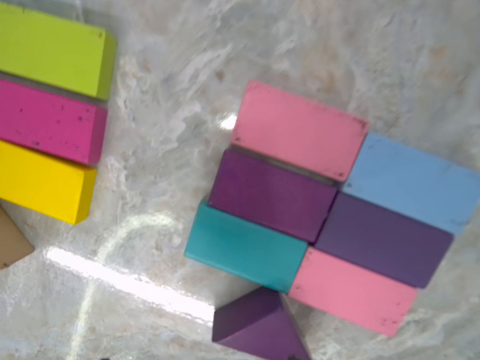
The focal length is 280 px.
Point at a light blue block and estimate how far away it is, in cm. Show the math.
Position in the image: (401, 178)
Opposite edges: (356, 161), (475, 206)
Span in the image = √((475 − 356)² + (206 − 161)²) = 127 px
Physical span ≈ 6.0 cm
Distance = focal length × physical span / span in the image = 280 × 6.0 / 127 = 13.2 cm
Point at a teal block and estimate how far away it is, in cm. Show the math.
Position in the image: (233, 245)
Opposite edges: (192, 228), (297, 269)
Span in the image = √((297 − 192)² + (269 − 228)²) = 113 px
Physical span ≈ 6.0 cm
Distance = focal length × physical span / span in the image = 280 × 6.0 / 113 = 14.9 cm
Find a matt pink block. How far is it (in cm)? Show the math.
Position in the image: (309, 134)
Opposite edges: (239, 110), (358, 152)
Span in the image = √((358 − 239)² + (152 − 110)²) = 126 px
Physical span ≈ 6.0 cm
Distance = focal length × physical span / span in the image = 280 × 6.0 / 126 = 13.3 cm
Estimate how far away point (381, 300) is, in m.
0.15
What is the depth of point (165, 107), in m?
0.15
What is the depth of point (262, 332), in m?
0.15
